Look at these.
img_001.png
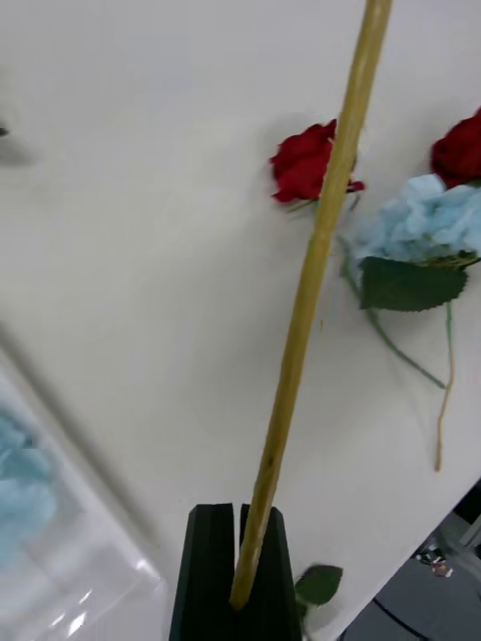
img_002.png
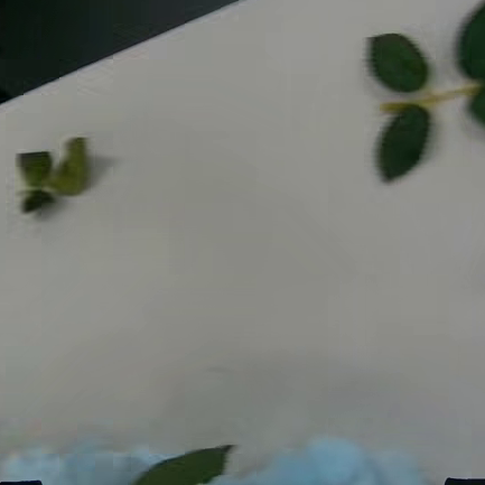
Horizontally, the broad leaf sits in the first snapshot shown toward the right.
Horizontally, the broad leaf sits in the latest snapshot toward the right.
